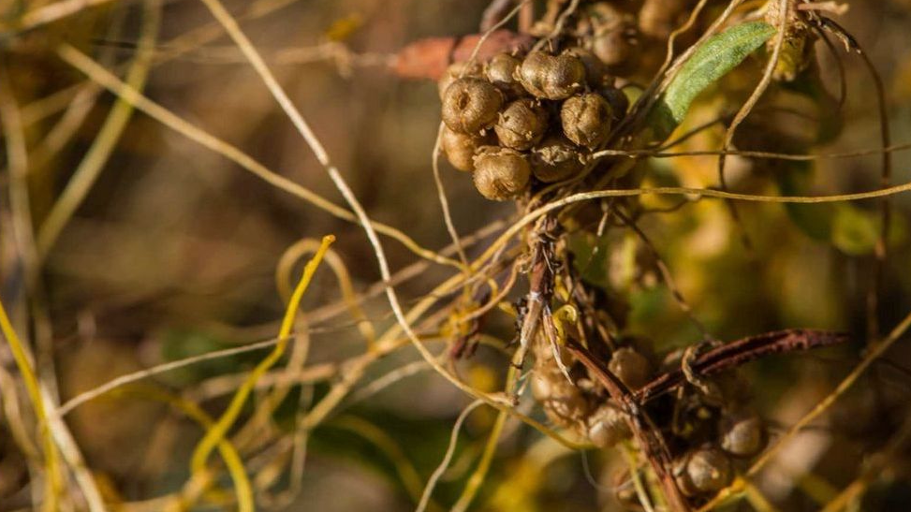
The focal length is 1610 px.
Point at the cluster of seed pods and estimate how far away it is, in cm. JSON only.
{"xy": [680, 414], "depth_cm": 7.7}
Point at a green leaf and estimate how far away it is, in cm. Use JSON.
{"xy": [706, 71], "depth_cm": 7.3}
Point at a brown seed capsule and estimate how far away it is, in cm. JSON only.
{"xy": [551, 75], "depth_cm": 7.2}
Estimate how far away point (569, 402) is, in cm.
7.6
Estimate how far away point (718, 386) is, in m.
0.08
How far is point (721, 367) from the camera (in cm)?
7.5
